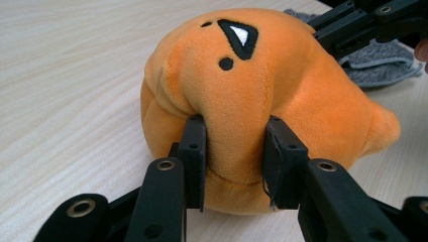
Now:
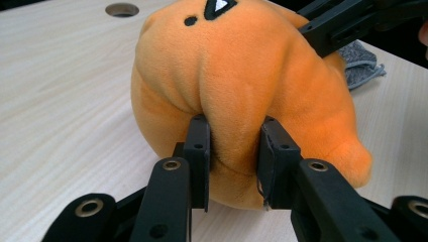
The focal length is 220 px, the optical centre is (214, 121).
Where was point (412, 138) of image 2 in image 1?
out of view
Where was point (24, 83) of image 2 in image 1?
[50, 44]
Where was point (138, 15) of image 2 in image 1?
out of view
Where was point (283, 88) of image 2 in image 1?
moved
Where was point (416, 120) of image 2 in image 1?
out of view
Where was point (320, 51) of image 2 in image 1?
moved
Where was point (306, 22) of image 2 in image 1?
moved
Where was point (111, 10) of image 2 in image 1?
out of view
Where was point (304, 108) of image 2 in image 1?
moved
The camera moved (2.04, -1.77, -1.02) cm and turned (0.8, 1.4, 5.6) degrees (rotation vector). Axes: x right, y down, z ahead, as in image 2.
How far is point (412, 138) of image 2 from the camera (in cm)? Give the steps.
Match in image 1: out of view, so can't triangulate
Depth by eye ≈ 24.8 cm
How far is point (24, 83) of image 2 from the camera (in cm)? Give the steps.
Match in image 1: (50, 44)
Lens distortion: small
Without the rotation = (50, 44) rotated by (-0.8, -1.4, -5.6) degrees = (35, 63)
Parallax in y = 63 − 83 = -20 px
Pixels from centre = 63 − 121 = -58 px
Depth = (focal length × move down − pixels from centre × move ahead) ÷ parallax = (220 × (-1.77) − (-58) × (-1.02)) ÷ (-20) = (-389.4 − 59.16) ÷ (-20) = -448.56 ÷ (-20) = 22.4 cm
